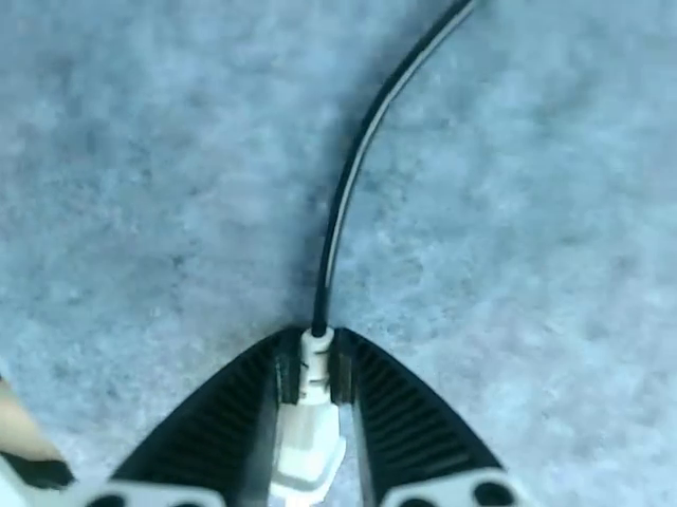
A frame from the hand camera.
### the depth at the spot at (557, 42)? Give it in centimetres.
Depth: 9.0 cm.

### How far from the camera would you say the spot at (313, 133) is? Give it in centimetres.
Its depth is about 9.8 cm.

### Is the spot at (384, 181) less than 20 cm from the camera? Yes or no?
Yes.

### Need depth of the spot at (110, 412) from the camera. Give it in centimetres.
The depth is 13.2 cm.

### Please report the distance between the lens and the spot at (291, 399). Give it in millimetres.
About 113 mm from the camera.

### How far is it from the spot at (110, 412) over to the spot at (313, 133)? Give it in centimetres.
Somewhere around 9.7 cm.

